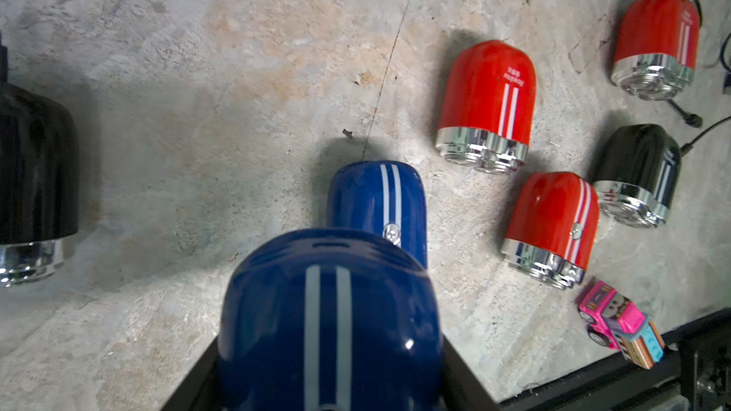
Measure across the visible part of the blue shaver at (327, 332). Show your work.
True size ≈ 5.3 cm
Endpoints: (219, 332), (441, 332)
Size in the image = 441 - 219 = 222 px
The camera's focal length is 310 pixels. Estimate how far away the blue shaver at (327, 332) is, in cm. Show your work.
Distance = focal length * true size / size in the image = 310 * 5.3 / 222 = 7.4 cm
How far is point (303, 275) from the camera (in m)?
0.07
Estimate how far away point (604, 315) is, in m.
0.22
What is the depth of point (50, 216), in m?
0.11
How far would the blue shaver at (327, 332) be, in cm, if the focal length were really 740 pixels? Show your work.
Distance = focal length * true size / size in the image = 740 * 5.3 / 222 = 17.7 cm
